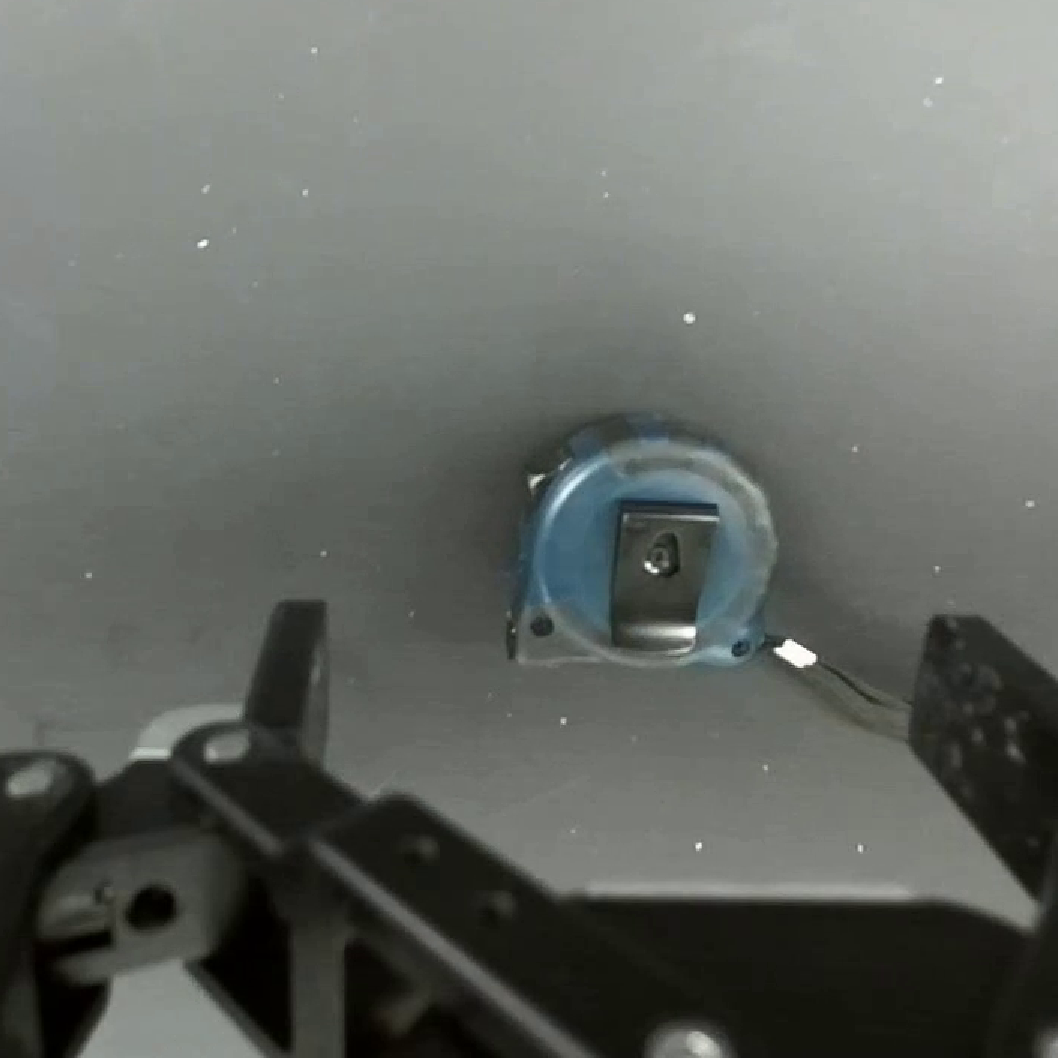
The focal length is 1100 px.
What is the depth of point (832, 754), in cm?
30.6
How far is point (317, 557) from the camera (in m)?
0.296
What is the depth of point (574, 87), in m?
0.254
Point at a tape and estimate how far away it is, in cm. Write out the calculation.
Position in the image: (580, 545)
Edge pixels: (519, 537), (774, 545)
Apparent size = sqrt((774 - 519)^2 + (545 - 537)^2) = 255 px
Real size: about 5.9 cm
Depth = focal length * real size / apparent size = 1100 * 5.9 / 255 = 25.5 cm
